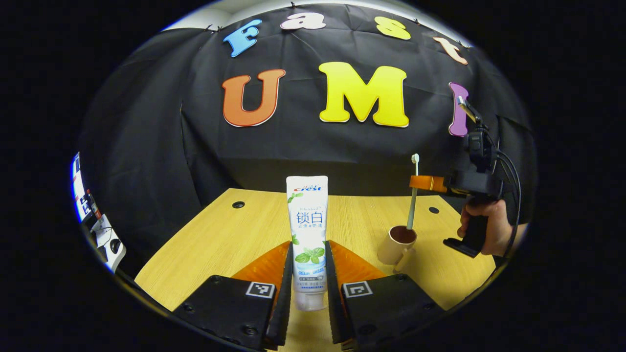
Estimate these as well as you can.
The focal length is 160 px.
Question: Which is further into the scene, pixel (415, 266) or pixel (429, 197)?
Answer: pixel (429, 197)

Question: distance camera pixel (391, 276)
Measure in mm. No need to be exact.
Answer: around 63 millimeters

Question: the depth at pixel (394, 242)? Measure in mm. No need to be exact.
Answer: around 251 millimeters

